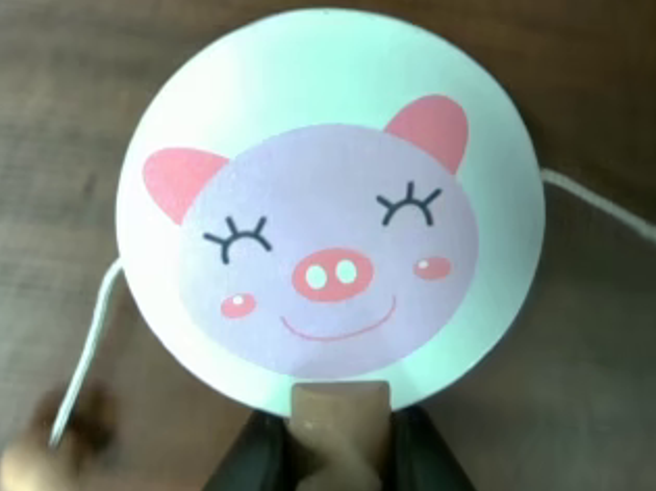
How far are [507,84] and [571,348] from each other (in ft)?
0.134

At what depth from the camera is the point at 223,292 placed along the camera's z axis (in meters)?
0.082

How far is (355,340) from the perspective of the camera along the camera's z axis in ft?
0.275

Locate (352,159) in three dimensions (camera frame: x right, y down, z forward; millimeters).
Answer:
(3, -10, 77)

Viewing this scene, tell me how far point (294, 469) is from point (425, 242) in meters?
0.033

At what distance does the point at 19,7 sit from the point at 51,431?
5.7 cm

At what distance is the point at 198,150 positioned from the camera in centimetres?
7.7

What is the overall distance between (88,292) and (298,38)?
0.045m

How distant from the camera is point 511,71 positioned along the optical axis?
8.4 centimetres

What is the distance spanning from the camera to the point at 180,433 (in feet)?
0.332

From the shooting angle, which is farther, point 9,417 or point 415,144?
point 9,417

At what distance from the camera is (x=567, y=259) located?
3.70 inches

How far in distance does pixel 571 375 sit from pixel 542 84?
0.044 m

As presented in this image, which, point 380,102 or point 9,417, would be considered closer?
point 380,102

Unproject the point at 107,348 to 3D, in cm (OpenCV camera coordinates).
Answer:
(-3.1, 1.4, 9.6)

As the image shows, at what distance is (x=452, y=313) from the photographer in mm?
84

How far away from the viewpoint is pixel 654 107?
0.087 metres

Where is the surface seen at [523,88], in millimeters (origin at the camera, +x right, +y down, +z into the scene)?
(25, -20, 85)

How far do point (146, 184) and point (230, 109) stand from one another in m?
0.013

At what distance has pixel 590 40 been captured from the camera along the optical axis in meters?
0.083
